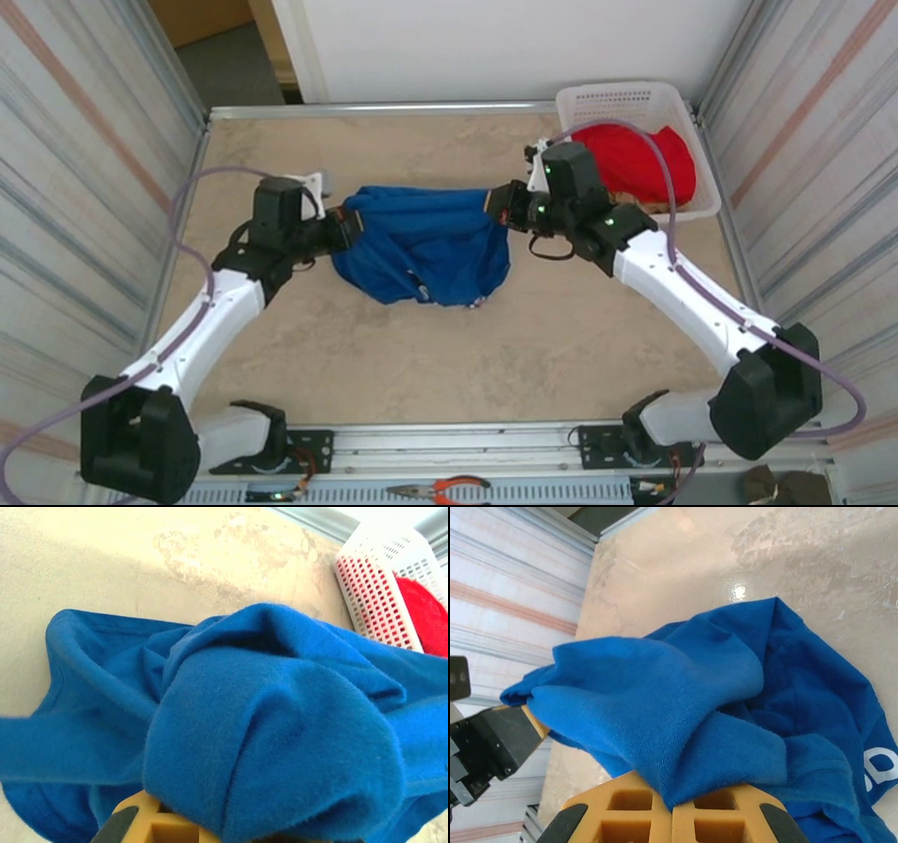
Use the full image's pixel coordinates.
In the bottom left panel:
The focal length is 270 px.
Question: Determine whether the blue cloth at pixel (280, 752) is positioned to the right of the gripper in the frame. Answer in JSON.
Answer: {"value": true}

